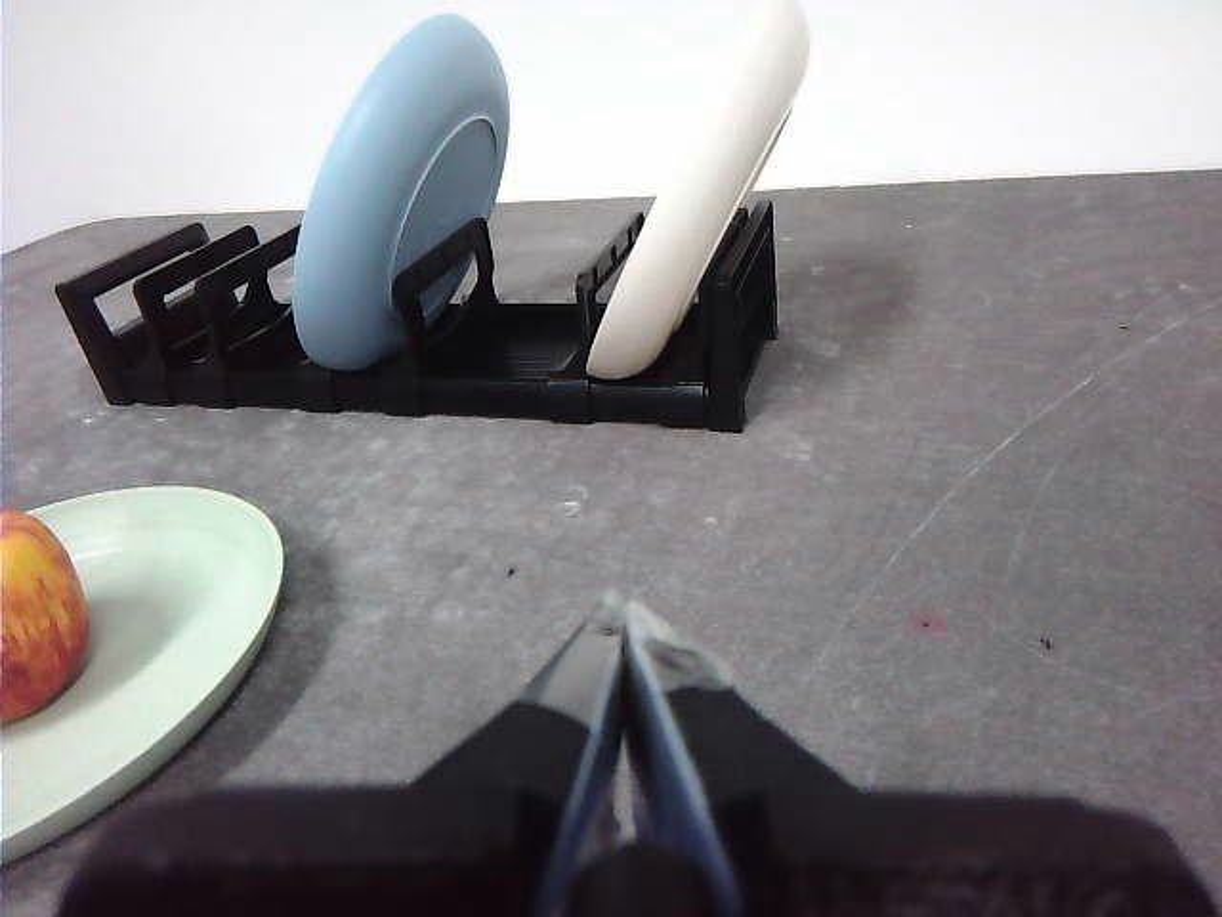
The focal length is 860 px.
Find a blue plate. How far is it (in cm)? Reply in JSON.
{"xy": [396, 193], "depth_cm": 40.0}
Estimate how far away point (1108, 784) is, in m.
0.237
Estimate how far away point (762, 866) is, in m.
0.060
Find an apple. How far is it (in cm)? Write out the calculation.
Location: (35, 618)
Edges: (45, 526), (45, 707)
Apparent size = 707 - 526 = 181 px
True size ≈ 6.4 cm
Distance = focal length × true size / apparent size = 860 × 6.4 / 181 = 30.4 cm
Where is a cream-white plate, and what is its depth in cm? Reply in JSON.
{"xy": [697, 180], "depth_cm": 33.9}
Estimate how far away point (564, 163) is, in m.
0.804
